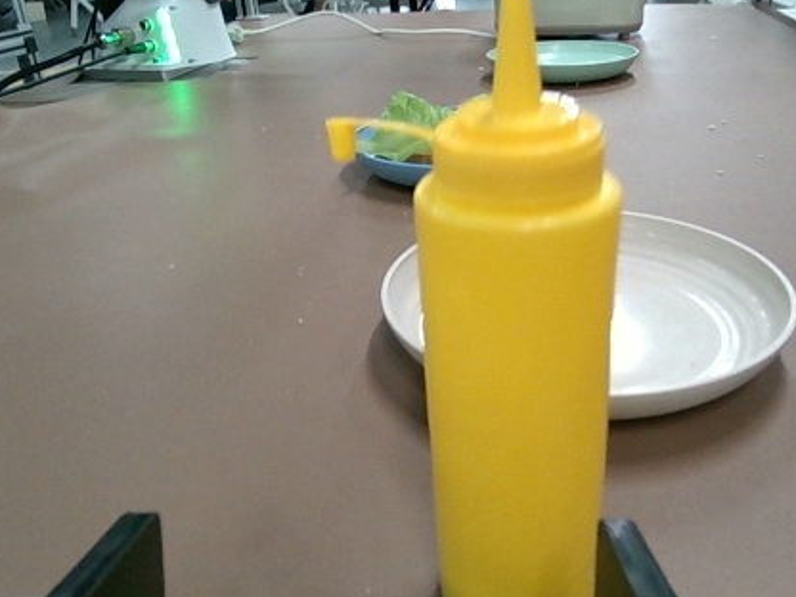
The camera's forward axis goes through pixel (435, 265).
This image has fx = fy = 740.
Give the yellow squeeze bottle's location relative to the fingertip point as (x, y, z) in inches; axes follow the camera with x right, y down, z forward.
(1.1, -2.8, -0.6)
